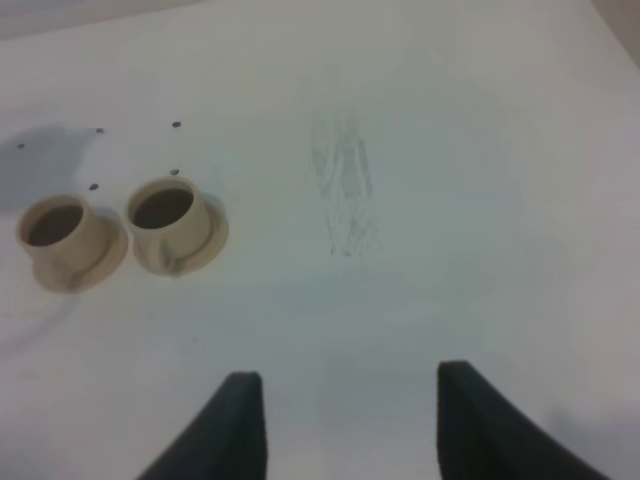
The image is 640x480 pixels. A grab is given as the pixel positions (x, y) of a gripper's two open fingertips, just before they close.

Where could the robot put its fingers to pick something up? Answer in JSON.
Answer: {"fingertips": [[22, 277], [117, 220]]}

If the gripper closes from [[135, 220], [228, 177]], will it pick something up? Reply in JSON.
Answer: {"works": false, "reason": "slips"}

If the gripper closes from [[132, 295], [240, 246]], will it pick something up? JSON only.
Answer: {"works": false, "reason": "misses"}

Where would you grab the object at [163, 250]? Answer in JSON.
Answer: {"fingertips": [[121, 251], [220, 205]]}

